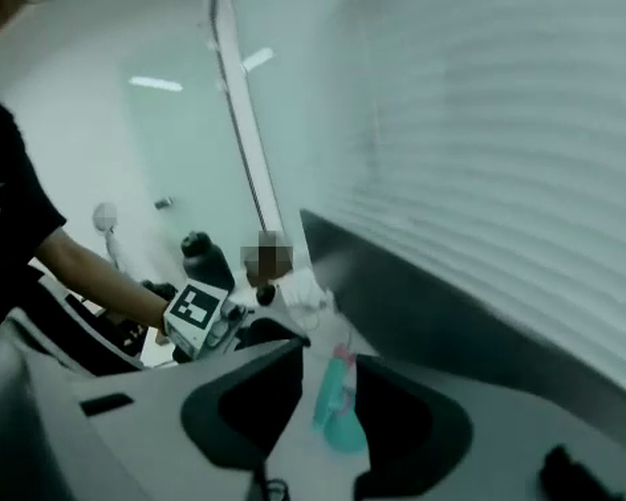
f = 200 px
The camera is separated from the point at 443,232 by 210 mm.
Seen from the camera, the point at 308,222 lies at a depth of 461 mm.
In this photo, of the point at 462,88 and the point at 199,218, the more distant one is the point at 199,218.
